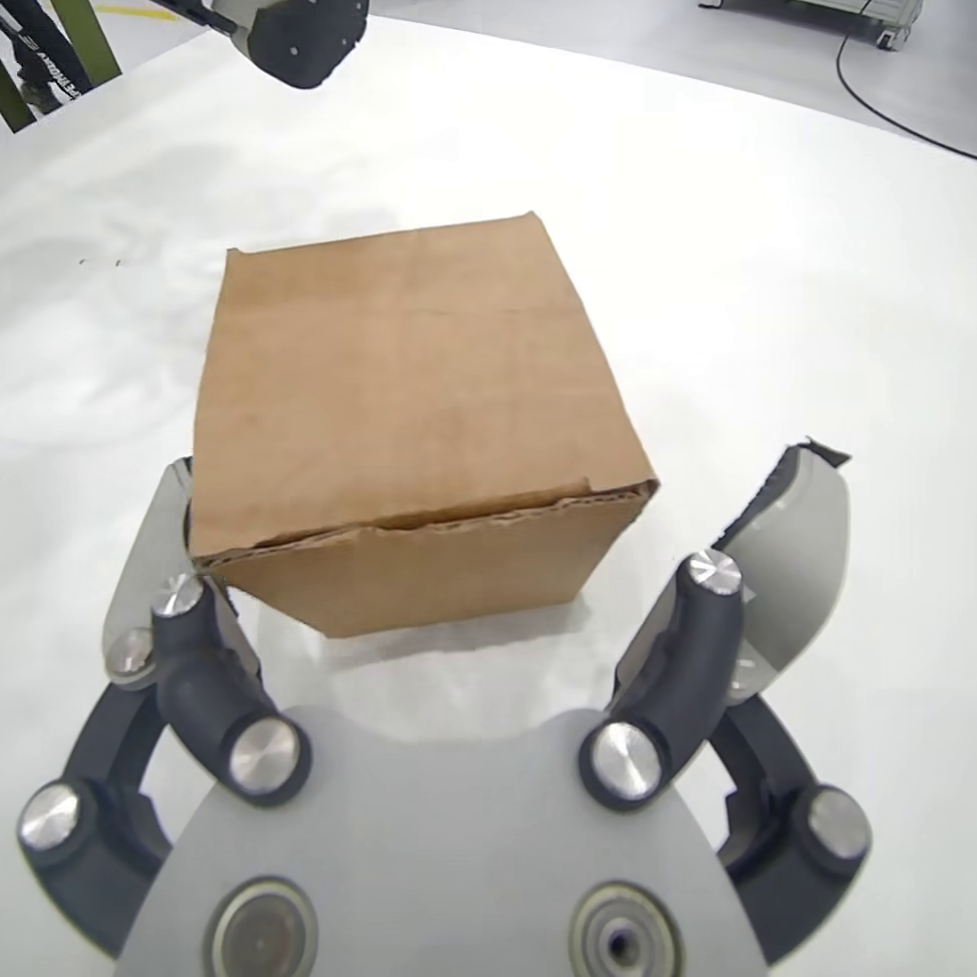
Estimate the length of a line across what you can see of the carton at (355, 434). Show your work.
Physical size ≈ 8.2 cm
Opposite edges: (194, 455), (622, 401)
Size in pixels = sqrt((622 - 194)^2 + (455 - 401)^2) = 431 px
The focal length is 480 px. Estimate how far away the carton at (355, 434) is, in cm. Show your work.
Distance = focal length * physical size / size in pixels = 480 * 8.2 / 431 = 9.1 cm
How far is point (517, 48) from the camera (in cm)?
35.8
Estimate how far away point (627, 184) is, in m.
0.266
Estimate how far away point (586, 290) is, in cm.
22.8
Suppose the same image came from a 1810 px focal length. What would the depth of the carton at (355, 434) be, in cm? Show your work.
Distance = focal length * physical size / size in pixels = 1810 * 8.2 / 431 = 34.4 cm
